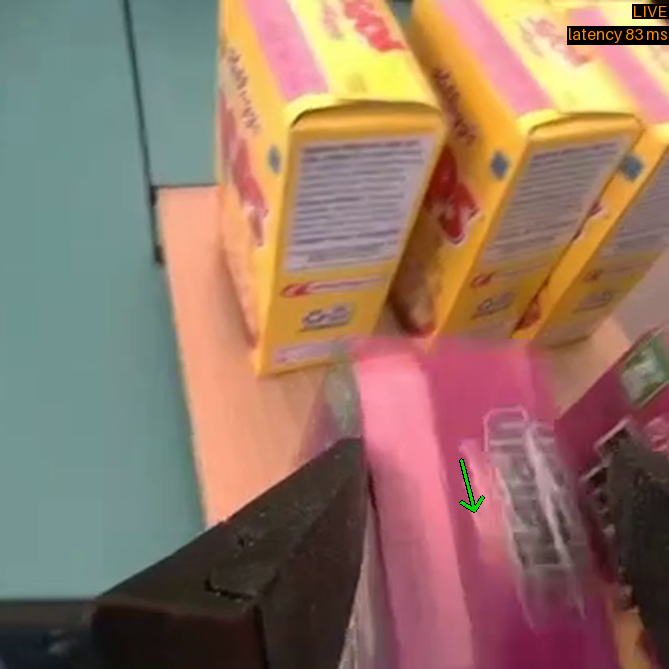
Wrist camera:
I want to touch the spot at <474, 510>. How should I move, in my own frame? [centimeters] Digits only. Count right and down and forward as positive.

(-0.3, 0.5, -0.5)

